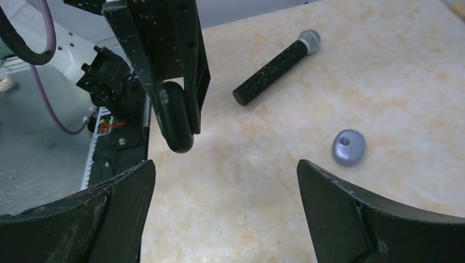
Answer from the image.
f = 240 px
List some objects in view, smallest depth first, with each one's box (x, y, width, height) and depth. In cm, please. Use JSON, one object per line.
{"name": "gray oval object", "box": [332, 129, 33, 38], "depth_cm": 38.0}
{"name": "black microphone", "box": [232, 30, 88, 76], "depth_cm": 49.9}

